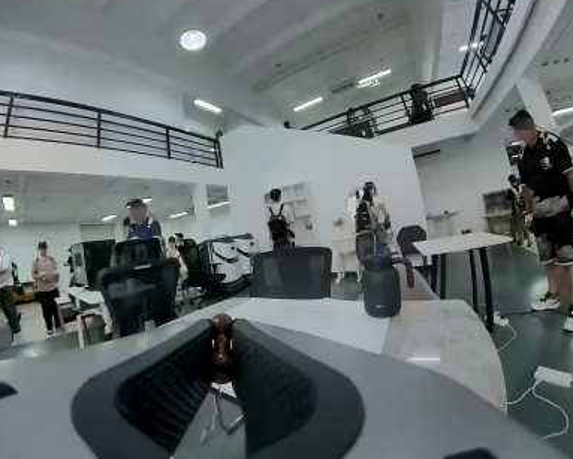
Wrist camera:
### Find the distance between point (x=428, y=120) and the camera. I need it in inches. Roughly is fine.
It's 173 inches away.

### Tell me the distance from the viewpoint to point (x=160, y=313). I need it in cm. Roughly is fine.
The camera is 124 centimeters from point (x=160, y=313).

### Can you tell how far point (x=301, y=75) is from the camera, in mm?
I'd say 5609 millimeters.

